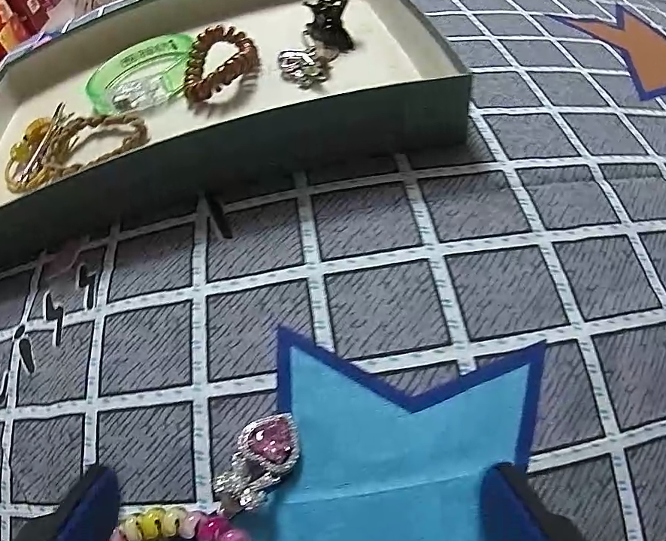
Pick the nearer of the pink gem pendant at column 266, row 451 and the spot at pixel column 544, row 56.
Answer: The pink gem pendant at column 266, row 451.
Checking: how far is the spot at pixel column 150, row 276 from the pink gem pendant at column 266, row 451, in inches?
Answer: Around 3.4 in.
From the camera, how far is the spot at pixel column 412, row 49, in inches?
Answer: Around 9.1 in.
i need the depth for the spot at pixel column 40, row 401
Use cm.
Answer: Around 14.8 cm.
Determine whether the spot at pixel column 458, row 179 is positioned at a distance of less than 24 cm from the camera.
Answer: Yes.
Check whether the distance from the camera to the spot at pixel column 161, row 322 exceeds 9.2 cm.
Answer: Yes.
